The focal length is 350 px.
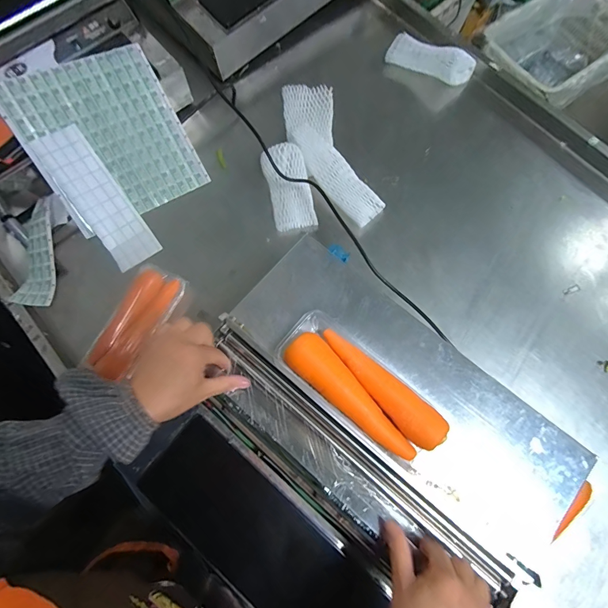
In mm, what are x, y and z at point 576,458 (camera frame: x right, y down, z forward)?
(347, 197, 438)

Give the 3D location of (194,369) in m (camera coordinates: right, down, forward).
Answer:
(-0.128, 0.077, 0.413)

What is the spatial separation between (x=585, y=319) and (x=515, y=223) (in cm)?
22.8

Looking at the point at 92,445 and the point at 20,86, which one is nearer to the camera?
the point at 92,445

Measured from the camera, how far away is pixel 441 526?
0.427 meters

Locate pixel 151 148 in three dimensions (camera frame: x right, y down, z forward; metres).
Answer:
(-0.311, -0.315, 0.736)

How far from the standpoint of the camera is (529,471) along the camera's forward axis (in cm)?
43.7

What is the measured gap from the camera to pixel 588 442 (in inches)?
23.47

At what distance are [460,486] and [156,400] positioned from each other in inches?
15.11

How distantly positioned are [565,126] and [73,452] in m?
1.063

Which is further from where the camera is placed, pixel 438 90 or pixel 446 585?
pixel 438 90

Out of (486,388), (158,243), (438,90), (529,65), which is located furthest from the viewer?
(529,65)

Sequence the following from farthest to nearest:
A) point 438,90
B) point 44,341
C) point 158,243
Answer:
point 438,90
point 158,243
point 44,341

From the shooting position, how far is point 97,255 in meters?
0.731

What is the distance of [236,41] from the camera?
787mm

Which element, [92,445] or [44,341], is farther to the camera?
[44,341]

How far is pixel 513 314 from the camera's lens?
0.669m

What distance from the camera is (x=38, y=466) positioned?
1.114 ft

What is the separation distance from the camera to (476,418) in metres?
0.458

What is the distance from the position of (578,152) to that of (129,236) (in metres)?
0.968

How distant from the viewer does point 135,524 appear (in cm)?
55.8

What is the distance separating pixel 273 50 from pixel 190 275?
592mm

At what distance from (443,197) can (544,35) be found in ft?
5.410
